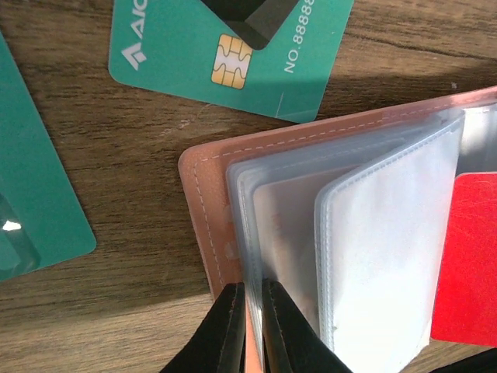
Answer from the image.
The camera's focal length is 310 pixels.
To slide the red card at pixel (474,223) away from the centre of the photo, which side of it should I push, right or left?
left
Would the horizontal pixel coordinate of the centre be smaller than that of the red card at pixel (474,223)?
yes
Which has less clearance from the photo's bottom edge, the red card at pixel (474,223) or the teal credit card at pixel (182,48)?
the red card
